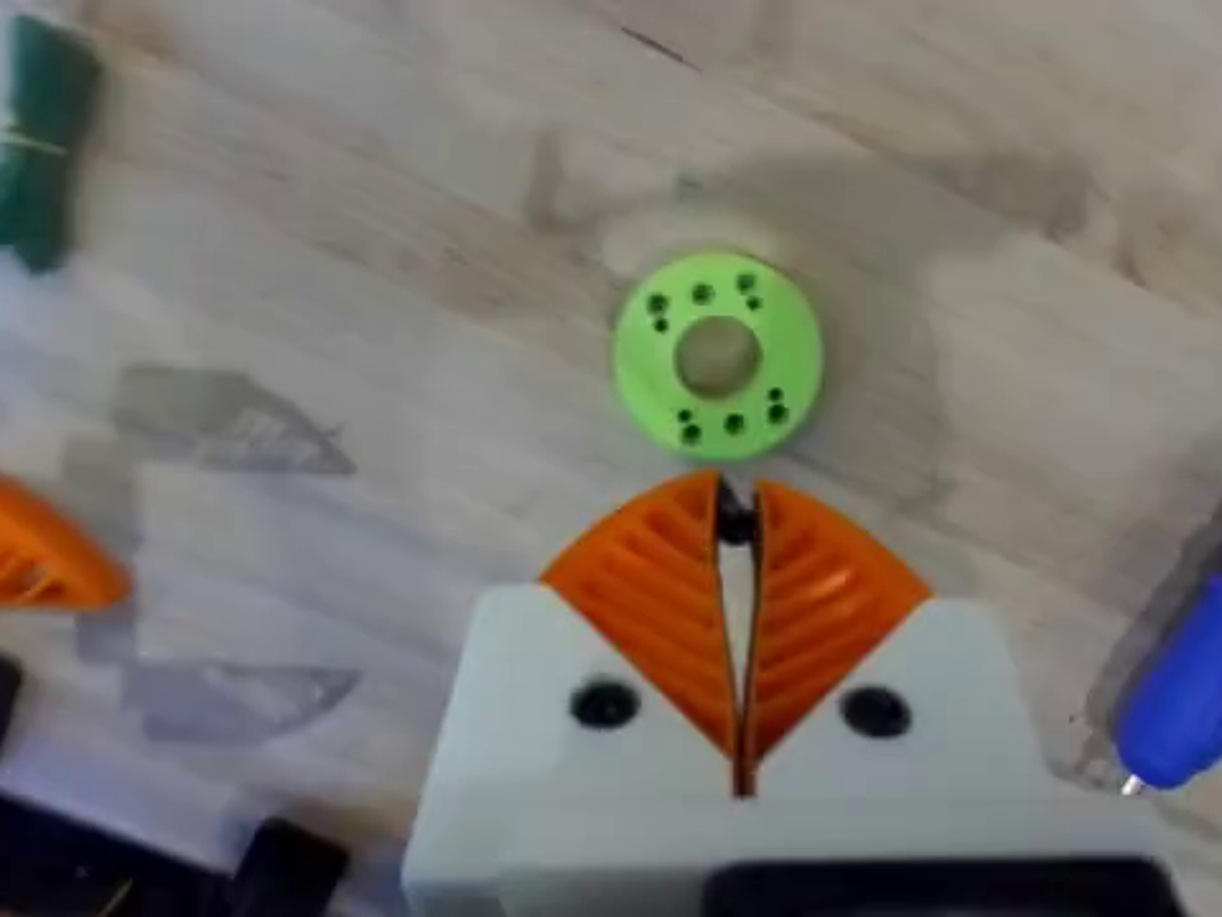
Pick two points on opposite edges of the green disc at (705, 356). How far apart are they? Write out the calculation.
Physical size ≈ 8.8 cm
Edge pixels: (614, 356), (821, 356)
Apparent size = 821 - 614 = 207 px
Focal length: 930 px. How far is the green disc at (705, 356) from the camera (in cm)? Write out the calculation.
Distance = focal length × physical size / apparent size = 930 × 8.8 / 207 = 39.5 cm
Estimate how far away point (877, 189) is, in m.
0.400
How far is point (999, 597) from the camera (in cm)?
45.3
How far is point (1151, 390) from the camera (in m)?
0.429
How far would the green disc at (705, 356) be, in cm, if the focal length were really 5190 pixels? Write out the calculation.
Distance = focal length × physical size / apparent size = 5190 × 8.8 / 207 = 220.6 cm
